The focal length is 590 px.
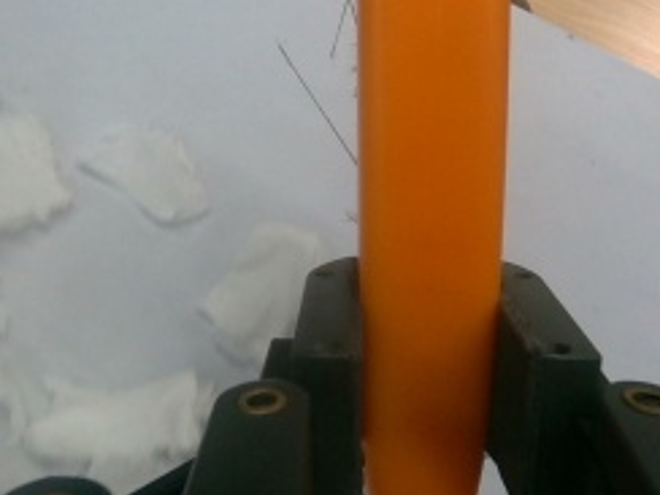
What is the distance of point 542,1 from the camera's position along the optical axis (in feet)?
1.11

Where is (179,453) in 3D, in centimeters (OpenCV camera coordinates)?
(-4.7, 6.5, 18.5)

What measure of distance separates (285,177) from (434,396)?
173 millimetres

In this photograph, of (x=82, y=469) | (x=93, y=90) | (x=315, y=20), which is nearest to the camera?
(x=82, y=469)

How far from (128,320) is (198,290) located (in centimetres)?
2.7

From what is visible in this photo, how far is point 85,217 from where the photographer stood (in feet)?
0.77

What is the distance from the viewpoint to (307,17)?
29.7 centimetres

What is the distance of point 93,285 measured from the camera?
0.729ft

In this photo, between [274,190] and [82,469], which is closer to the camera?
[82,469]

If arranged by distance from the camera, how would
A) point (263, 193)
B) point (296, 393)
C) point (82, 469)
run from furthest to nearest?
point (263, 193), point (82, 469), point (296, 393)

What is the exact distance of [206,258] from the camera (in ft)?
0.76

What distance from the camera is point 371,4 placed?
0.08 metres

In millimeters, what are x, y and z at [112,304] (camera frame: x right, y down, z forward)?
(-79, 21, 219)

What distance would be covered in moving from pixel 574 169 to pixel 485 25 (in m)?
0.20

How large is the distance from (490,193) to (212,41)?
233mm

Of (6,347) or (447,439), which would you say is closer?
(447,439)

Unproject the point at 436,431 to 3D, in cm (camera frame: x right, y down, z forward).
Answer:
(1.7, 2.9, 8.9)

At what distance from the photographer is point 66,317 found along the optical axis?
21.6cm

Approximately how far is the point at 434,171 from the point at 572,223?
185 millimetres

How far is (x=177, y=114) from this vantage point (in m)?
0.26

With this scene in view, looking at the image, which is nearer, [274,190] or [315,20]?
[274,190]

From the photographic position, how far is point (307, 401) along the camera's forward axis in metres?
0.07
